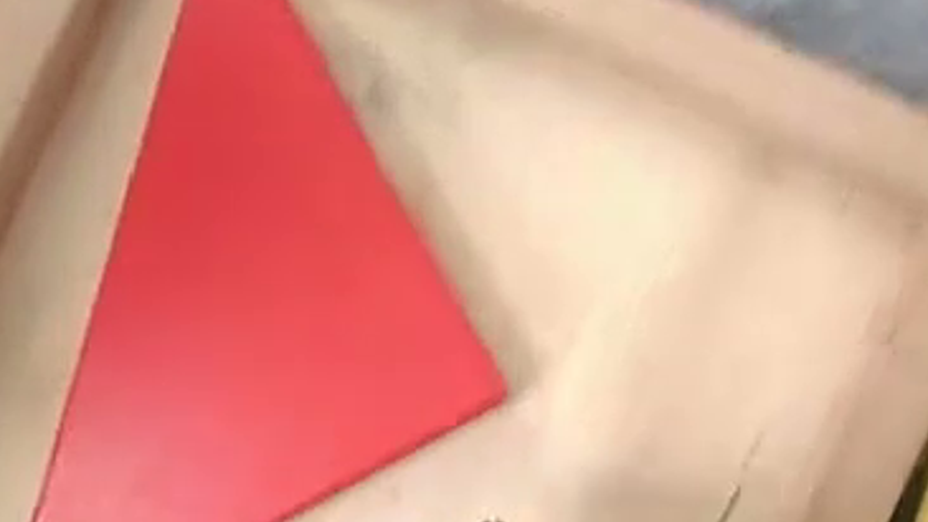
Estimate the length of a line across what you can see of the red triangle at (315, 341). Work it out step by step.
Actual span ≈ 5.2 cm
Edge pixels: (102, 280), (501, 395)
Span in pixels = √((501 − 102)² + (395 − 280)²) = 415 px
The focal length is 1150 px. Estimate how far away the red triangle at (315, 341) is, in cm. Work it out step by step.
Depth = focal length × actual span ÷ span in pixels = 1150 × 5.2 ÷ 415 = 14.4 cm
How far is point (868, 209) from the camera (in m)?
0.14
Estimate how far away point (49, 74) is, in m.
0.14
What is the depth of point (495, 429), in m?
0.15
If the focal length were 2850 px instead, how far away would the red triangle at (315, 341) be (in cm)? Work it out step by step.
Depth = focal length × actual span ÷ span in pixels = 2850 × 5.2 ÷ 415 = 35.7 cm
